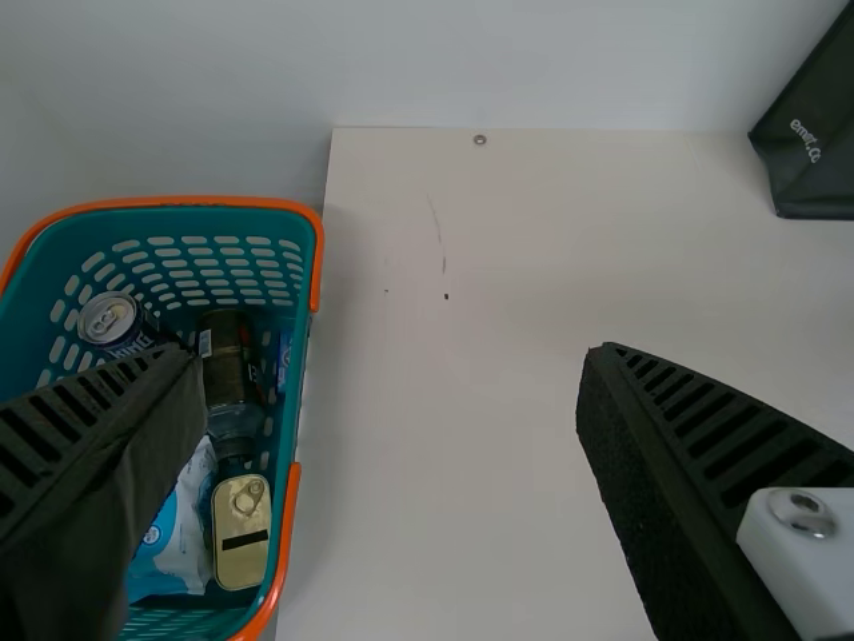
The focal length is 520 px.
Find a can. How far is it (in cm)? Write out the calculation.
Location: (114, 323)
Opposite edges: (110, 355), (141, 304)
Size in pixels = sqrt((141 - 110)^2 + (355 - 304)^2) = 60 px
Physical size: about 5.3 cm
Depth = focal length * physical size / size in pixels = 520 * 5.3 / 60 = 45.9 cm
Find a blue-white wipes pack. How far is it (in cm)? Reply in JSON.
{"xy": [174, 564], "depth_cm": 47.5}
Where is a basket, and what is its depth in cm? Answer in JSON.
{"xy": [188, 254], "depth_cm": 55.5}
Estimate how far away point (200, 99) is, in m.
0.56
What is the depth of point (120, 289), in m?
0.56
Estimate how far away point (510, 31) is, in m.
0.50
